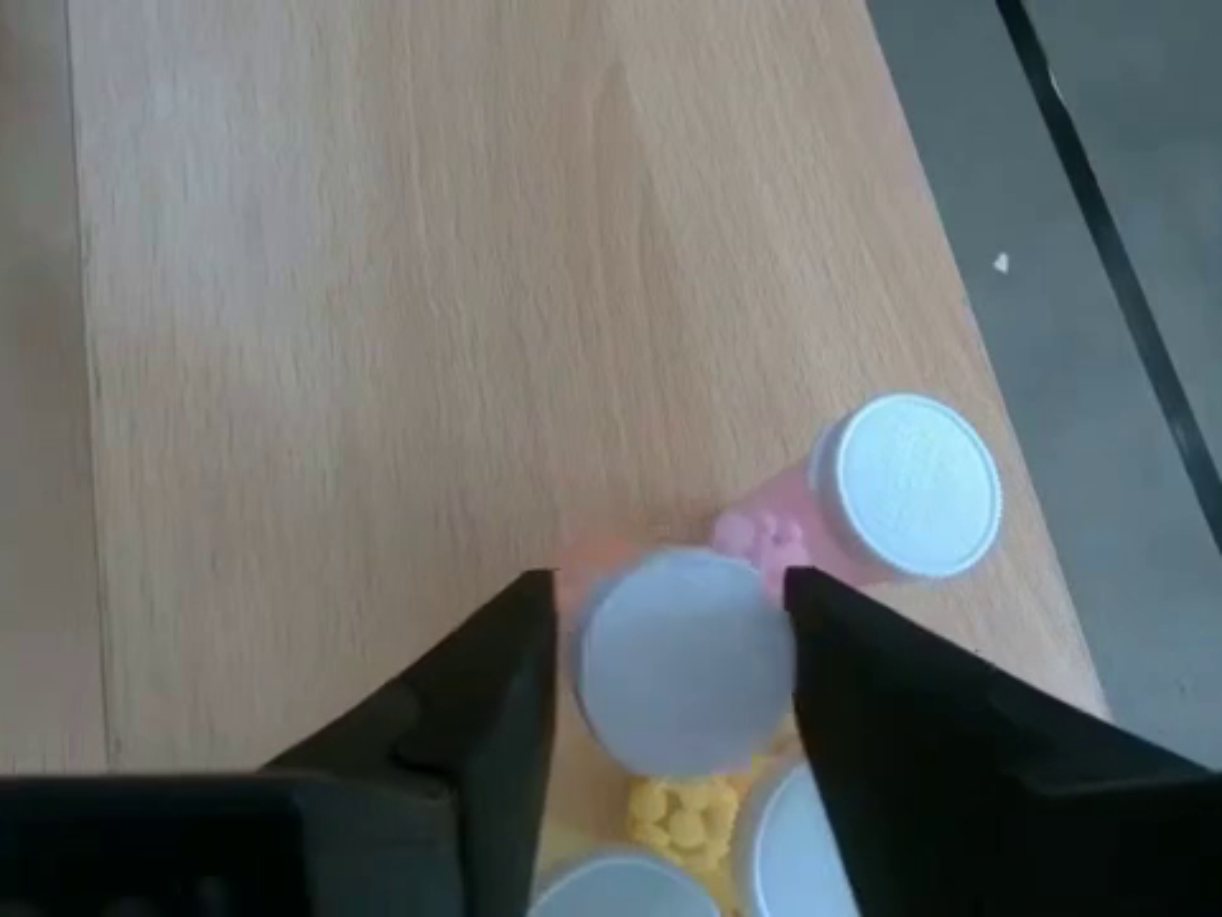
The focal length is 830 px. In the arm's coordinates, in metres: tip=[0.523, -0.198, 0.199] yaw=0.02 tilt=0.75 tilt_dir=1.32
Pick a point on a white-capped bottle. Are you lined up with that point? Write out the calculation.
White-capped bottle: at (686, 676)
Where the gripper would land if lowered vertically: (684, 598)
Error right in the picture ≈ -0.003 m
Error up in the picture ≈ -0.011 m
Picture right, in the arm's axes = (cos(yaw), sin(yaw)) = (cos(0.02), sin(0.02)) = (1.000, 0.020)
Picture up, in the arm's axes = (-sin(yaw), cos(yaw)) = (-0.020, 1.000)
Move = error right × picture right + error up × picture up = -0.003 × (1.000, 0.020) + (-0.011) × (-0.020, 1.000) = (-0.003, -0.011) m
Target = tip + move = (0.523, -0.198) + (-0.003, -0.011) = (0.520, -0.209) m
Length of the move = √((-0.003)² + (-0.011)²) = 0.011 m
Lined up (within 0.02 m)? 0.011 < 0.02, so yes
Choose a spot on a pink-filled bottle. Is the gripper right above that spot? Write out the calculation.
Pink-filled bottle: at (912, 485)
Where the gripper would land if lowered vertically: (684, 598)
Error right in the picture ≈ 0.030 m
Error up in the picture ≈ 0.015 m
Picture right, in the arm's axes = (cos(yaw), sin(yaw)) = (cos(0.02), sin(0.02)) = (1.000, 0.020)
Picture up, in the arm's axes = (-sin(yaw), cos(yaw)) = (-0.020, 1.000)
Move = error right × picture right + error up × picture up = 0.030 × (1.000, 0.020) + 0.015 × (-0.020, 1.000) = (0.030, 0.016) m
Target = tip + move = (0.523, -0.198) + (0.030, 0.016) = (0.553, -0.182) m
Length of the move = √(0.030² + 0.016²) = 0.034 m
Lined up (within 0.02 m)? 0.034 ≥ 0.02, so no
